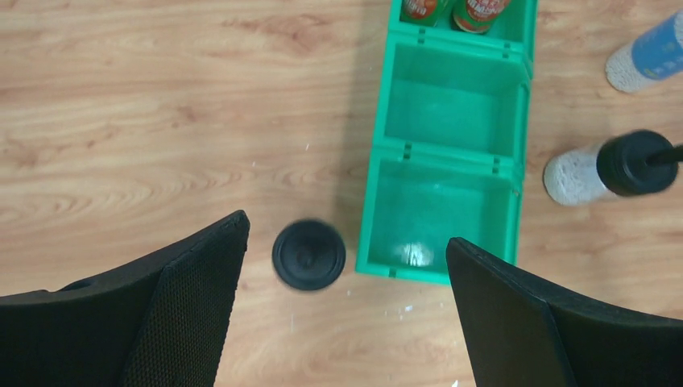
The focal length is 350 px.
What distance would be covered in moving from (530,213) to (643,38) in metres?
0.234

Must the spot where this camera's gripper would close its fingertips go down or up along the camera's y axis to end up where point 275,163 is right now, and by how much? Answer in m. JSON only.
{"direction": "up", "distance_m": 0.058}

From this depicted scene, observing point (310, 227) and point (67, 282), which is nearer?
point (310, 227)

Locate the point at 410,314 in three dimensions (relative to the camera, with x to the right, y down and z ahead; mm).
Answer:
(71, 133, 396)

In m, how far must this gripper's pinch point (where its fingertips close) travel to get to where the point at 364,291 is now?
0.262

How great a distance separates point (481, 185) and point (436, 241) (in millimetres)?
81

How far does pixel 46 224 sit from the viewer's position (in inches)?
15.06

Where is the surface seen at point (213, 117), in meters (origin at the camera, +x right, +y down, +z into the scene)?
(-0.157, -0.094, 0.408)

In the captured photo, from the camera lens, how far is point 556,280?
41.0 cm

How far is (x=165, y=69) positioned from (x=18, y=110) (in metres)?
0.170

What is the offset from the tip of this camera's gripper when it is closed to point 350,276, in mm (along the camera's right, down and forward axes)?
(4, 72, 247)

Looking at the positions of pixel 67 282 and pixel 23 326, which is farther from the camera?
pixel 67 282

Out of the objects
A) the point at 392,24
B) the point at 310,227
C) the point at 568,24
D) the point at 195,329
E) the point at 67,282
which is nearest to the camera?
the point at 195,329

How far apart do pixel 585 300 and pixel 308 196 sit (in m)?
0.338

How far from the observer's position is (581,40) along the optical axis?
0.448 metres

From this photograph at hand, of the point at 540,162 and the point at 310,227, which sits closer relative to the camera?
the point at 310,227

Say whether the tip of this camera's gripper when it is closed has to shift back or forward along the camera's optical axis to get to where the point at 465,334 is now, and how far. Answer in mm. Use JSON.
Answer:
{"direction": "back", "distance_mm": 20}

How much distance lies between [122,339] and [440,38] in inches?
14.50

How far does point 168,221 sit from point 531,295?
39.3cm

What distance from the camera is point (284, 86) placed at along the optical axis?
0.417 m

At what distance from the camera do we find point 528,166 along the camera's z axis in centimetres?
42.5

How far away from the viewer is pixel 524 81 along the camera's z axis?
1.256 feet

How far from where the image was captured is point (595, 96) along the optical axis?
0.441 m

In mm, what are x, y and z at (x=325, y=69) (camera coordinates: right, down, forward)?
(-27, -155, 423)

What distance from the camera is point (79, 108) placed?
39.9 centimetres

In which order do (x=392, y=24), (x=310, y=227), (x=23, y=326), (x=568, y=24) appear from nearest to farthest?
(x=23, y=326)
(x=310, y=227)
(x=392, y=24)
(x=568, y=24)

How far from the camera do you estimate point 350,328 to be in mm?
390
